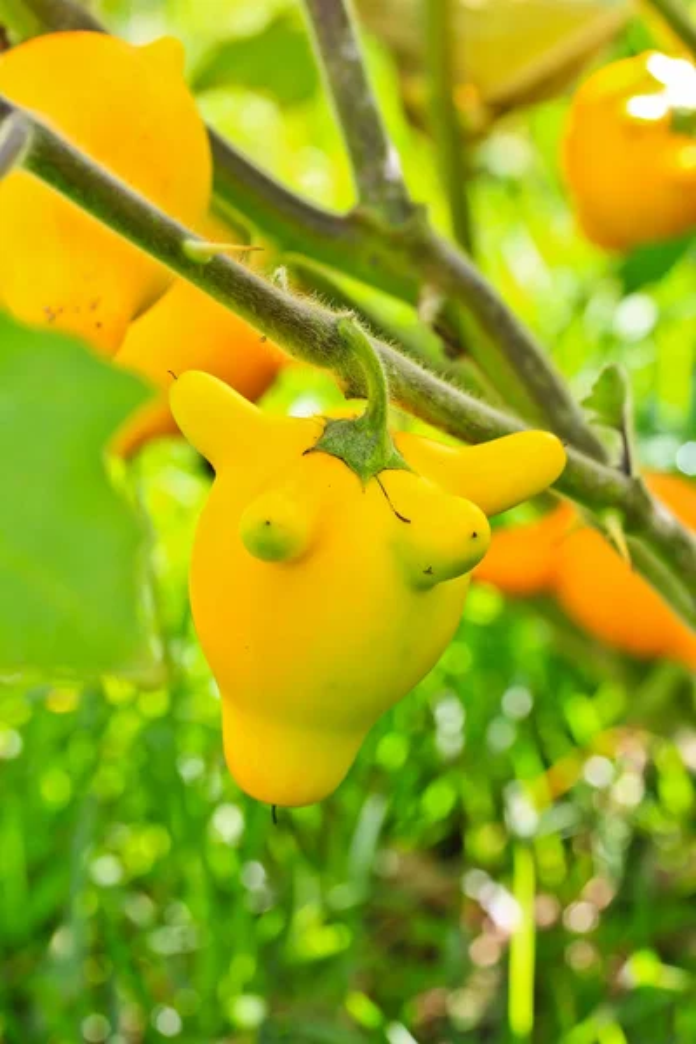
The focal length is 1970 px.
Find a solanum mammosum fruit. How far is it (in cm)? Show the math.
Position in the image: (331, 576)
Edge pixels: (247, 792), (397, 437)
Apparent span = √((397 − 247)² + (792 − 437)²) = 385 px
True span ≈ 5.5 cm
Distance from the camera = focal length × true span ÷ apparent span = 1970 × 5.5 ÷ 385 = 28.1 cm
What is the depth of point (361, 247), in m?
0.380
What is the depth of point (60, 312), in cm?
29.1
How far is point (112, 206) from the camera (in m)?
0.259
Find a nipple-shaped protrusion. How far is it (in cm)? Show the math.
Position in the image: (489, 467)
Edge pixels: (408, 461), (562, 468)
Apparent span = √((562 − 408)² + (468 − 461)²) = 154 px
True span ≈ 2.3 cm
Distance from the camera = focal length × true span ÷ apparent span = 1970 × 2.3 ÷ 154 = 29.4 cm
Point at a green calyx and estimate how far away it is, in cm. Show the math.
Position in the image: (368, 427)
Edge pixels: (352, 321), (366, 482)
Apparent span = √((366 − 352)² + (482 − 321)²) = 162 px
True span ≈ 2.3 cm
Distance from the camera = focal length × true span ÷ apparent span = 1970 × 2.3 ÷ 162 = 28.0 cm
